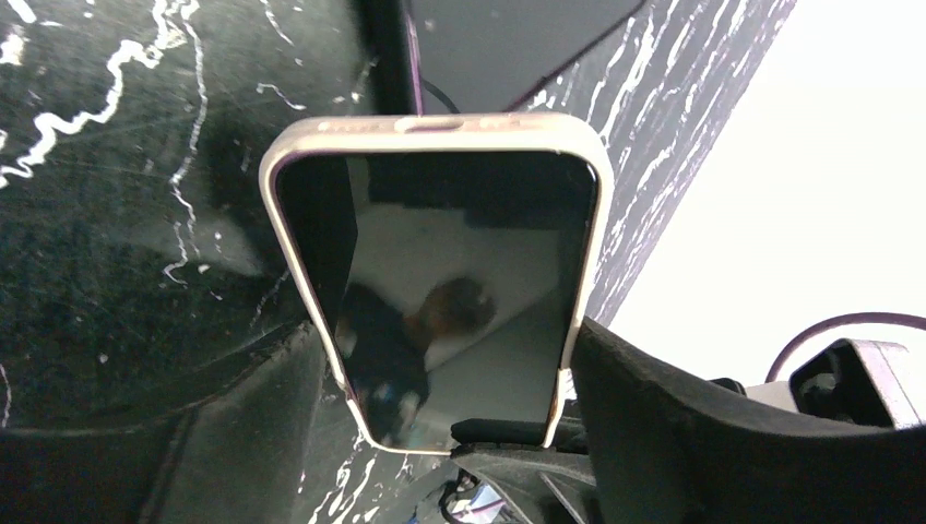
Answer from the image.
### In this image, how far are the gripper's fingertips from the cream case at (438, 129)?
about 7.4 centimetres

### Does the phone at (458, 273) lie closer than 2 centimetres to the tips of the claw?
no

